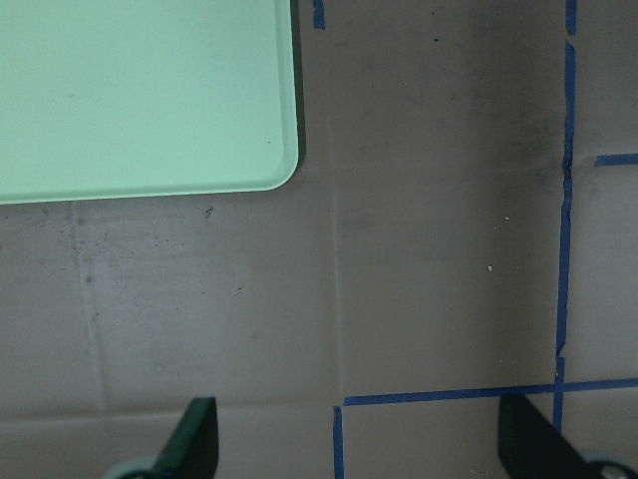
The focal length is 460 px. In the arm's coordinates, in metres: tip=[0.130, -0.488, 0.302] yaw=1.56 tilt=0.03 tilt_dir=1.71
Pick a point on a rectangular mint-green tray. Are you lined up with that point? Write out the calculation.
Rectangular mint-green tray: at (132, 97)
Spot straight below the gripper: (326, 268)
Gap right in the picture ~ -0.176 m
Gap up in the picture ~ 0.168 m
Picture right, in the arm's axes = (cos(yaw), sin(yaw)) = (cos(1.56), sin(1.56)) = (0.011, 1.000)
Picture up, in the arm's axes = (-sin(yaw), cos(yaw)) = (-1.000, 0.011)
Move = gap right * picture right + gap up * picture up = -0.176 * (0.011, 1.000) + 0.168 * (-1.000, 0.011) = (-0.170, -0.174) m
Goal = tip + move = (0.130, -0.488) + (-0.170, -0.174) = (-0.040, -0.662) m
Length of the move = sqrt((-0.170)**2 + (-0.174)**2) = 0.243 m
Lined up (within 0.02 m)? 0.243 >= 0.02, so no
